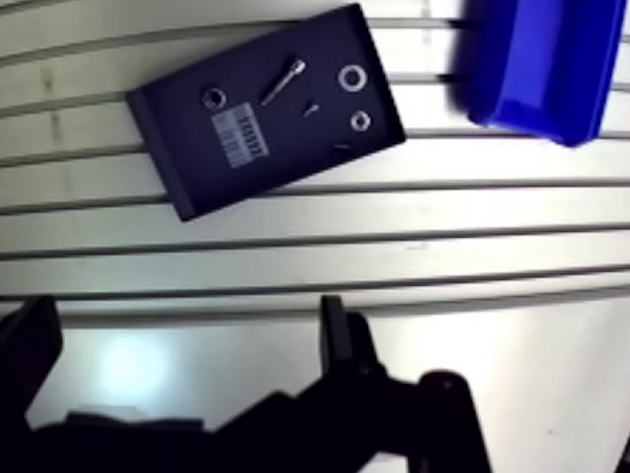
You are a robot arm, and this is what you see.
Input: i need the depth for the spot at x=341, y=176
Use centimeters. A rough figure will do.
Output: The camera is 49cm from the spot at x=341, y=176.
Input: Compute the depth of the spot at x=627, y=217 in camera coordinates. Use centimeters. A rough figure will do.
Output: Close to 52cm.
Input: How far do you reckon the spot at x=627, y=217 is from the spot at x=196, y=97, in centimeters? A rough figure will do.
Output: Estimated: 46cm.
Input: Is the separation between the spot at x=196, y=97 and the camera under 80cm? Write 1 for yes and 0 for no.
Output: 1
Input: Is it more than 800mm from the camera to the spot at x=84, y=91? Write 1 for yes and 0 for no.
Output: 0
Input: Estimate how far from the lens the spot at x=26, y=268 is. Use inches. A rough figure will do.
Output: Approximately 20in.
